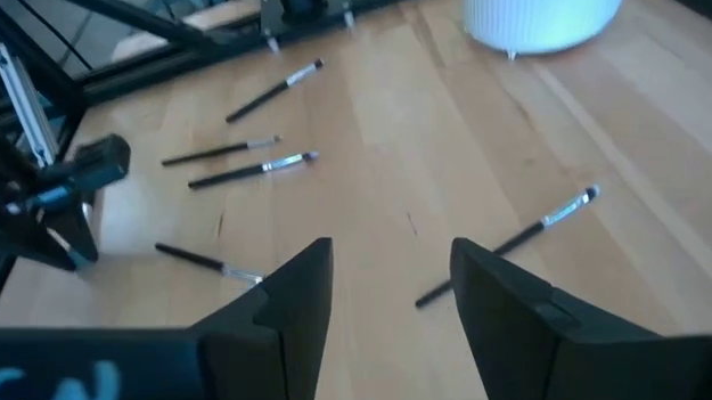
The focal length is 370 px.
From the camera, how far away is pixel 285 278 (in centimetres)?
7.8

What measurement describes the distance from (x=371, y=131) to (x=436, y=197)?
0.103 m

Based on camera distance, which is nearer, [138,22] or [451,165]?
[451,165]

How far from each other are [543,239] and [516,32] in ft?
0.684

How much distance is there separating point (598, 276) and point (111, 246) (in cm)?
40.7

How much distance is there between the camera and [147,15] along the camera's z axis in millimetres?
465

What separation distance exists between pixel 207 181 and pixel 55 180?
0.122 meters

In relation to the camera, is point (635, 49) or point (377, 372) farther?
point (635, 49)

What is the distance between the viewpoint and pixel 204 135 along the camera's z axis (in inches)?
16.76

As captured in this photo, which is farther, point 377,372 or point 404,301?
point 404,301

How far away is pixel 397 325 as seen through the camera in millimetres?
245

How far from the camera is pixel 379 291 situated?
0.862 feet

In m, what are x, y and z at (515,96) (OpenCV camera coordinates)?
(0.148, -0.096, 0.344)

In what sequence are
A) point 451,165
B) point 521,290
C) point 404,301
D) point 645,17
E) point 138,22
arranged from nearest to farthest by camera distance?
1. point 521,290
2. point 404,301
3. point 451,165
4. point 645,17
5. point 138,22

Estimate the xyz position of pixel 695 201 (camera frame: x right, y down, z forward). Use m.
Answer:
(0.227, 0.001, 0.245)

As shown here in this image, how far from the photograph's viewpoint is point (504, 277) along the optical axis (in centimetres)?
8.0

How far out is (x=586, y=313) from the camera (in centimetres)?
6.5

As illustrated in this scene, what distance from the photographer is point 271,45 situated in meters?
0.498

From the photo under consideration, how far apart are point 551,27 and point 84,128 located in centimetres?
57.4

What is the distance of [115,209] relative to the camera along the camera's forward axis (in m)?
0.386

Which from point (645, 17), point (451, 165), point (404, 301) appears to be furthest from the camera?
point (645, 17)

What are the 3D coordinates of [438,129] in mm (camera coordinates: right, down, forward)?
(75, -65, 342)

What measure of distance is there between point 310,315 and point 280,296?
1.3 cm
